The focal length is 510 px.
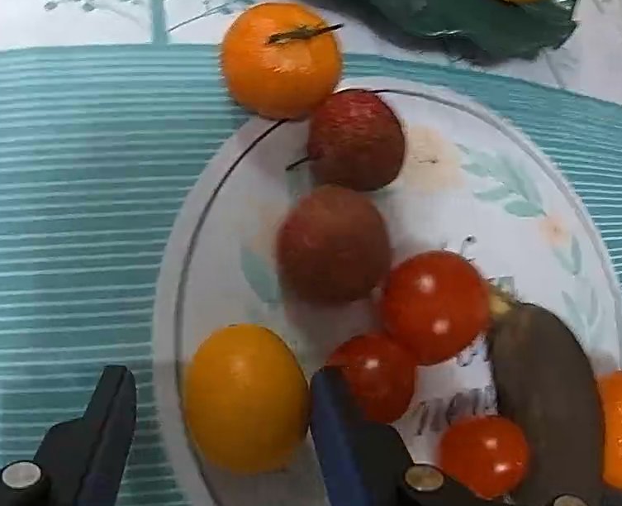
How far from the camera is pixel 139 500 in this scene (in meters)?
0.118

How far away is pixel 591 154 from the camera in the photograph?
0.767 feet

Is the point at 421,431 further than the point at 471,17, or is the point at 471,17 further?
the point at 471,17

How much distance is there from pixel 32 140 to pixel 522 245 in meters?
0.182

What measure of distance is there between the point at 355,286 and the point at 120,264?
6.6cm

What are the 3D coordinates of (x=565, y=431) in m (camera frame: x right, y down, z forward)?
(0.082, 0.054, 0.138)

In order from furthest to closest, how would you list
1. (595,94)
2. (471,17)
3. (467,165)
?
(595,94), (471,17), (467,165)

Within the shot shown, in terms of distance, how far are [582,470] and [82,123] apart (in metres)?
0.193

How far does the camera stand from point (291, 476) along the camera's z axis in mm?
134

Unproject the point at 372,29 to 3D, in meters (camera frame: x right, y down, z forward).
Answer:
(0.029, -0.095, 0.204)

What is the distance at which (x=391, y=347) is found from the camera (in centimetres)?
13.4

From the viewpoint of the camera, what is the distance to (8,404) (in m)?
0.113

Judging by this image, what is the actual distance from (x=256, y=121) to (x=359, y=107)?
0.123 feet

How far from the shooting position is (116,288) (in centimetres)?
13.4

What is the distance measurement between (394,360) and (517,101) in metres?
0.156

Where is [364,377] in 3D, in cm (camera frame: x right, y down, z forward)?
(1.4, 3.2, 12.8)

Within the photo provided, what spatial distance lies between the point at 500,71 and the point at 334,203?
0.146 metres

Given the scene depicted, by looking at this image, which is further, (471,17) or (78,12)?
(471,17)

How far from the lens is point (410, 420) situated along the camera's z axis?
152mm

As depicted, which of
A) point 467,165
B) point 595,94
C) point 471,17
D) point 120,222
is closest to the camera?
point 120,222

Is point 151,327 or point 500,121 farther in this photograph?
point 500,121

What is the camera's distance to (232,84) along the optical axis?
151mm

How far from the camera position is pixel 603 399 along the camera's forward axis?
15.4cm
